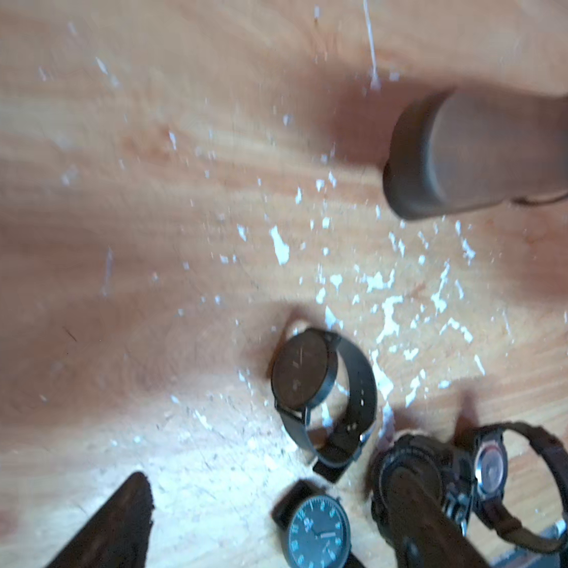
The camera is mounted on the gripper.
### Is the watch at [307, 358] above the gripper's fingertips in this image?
yes

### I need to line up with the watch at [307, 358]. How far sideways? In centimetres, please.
right: 2.1

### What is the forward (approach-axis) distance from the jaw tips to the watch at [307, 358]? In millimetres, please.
81

